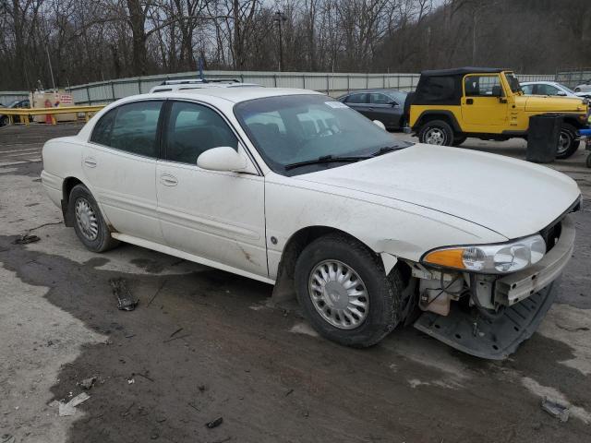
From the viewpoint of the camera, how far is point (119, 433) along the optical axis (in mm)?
2541

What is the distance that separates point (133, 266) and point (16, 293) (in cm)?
101

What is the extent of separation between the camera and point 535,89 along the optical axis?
17000 mm

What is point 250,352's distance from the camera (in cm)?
323

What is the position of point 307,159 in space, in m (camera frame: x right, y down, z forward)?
(0.08, -0.44, 3.51)

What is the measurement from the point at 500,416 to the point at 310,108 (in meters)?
2.66

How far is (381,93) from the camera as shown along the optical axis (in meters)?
16.3

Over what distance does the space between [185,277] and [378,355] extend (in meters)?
2.06

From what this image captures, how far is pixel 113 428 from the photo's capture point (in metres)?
2.58

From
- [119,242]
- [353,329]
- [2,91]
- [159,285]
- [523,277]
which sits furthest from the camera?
[2,91]

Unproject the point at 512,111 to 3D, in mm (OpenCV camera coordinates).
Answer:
(4631, -2360, 10516)

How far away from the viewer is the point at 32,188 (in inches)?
333

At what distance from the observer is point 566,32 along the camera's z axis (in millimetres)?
78312

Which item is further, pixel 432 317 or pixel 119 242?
pixel 119 242

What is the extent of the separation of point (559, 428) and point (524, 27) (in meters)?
82.0

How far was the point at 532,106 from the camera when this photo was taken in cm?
1033

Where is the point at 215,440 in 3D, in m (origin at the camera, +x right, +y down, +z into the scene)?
(-0.40, 1.10, 2.46)

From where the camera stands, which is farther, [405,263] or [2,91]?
[2,91]

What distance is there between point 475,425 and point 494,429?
92 millimetres

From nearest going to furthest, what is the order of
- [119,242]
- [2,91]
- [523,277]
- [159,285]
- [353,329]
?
[523,277], [353,329], [159,285], [119,242], [2,91]

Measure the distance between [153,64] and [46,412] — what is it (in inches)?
1526

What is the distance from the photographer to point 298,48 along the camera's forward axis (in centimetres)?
4531

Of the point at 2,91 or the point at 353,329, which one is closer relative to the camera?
the point at 353,329
